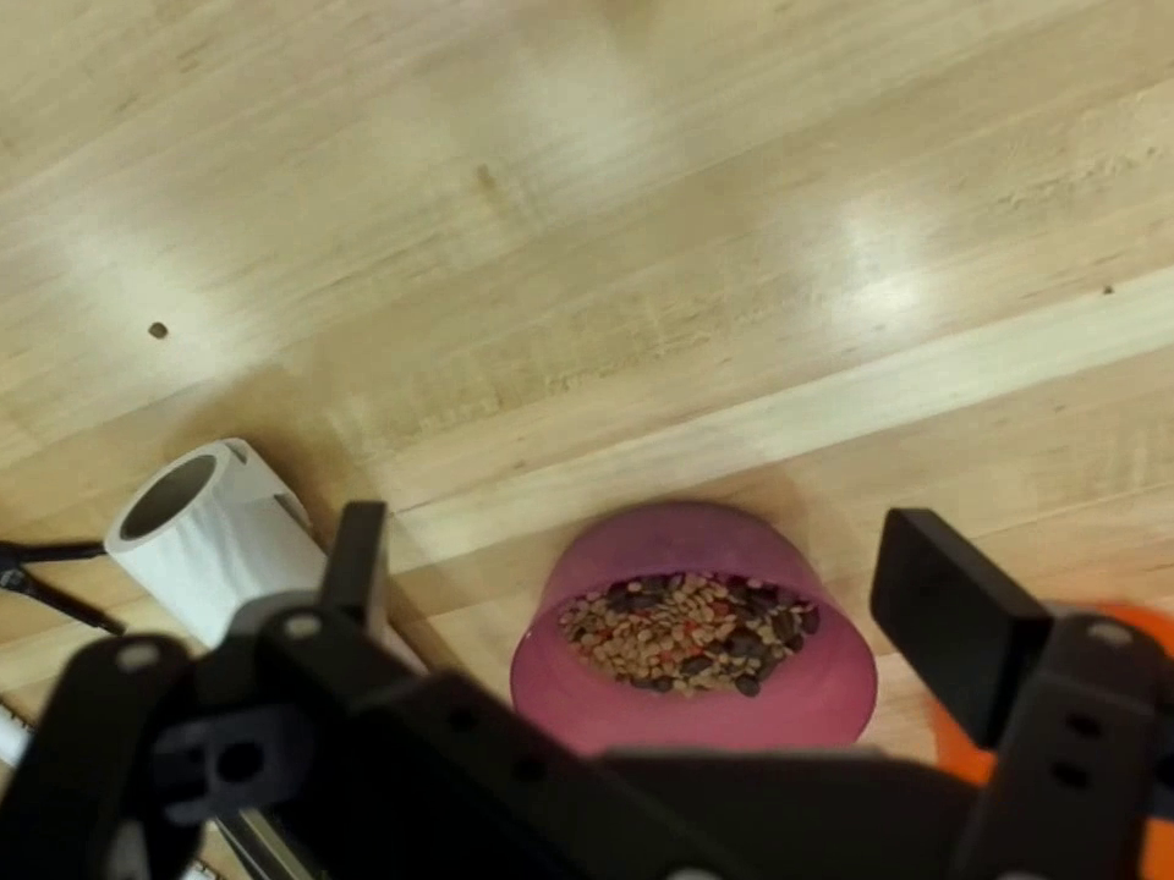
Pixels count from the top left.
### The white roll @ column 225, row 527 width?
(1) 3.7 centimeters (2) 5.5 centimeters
(2)

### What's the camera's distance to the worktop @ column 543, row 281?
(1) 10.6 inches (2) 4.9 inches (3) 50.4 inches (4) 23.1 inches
(1)

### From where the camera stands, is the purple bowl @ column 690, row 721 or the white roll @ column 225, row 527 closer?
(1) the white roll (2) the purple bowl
(1)

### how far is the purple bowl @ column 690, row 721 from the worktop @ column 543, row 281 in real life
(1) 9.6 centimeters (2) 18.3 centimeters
(2)

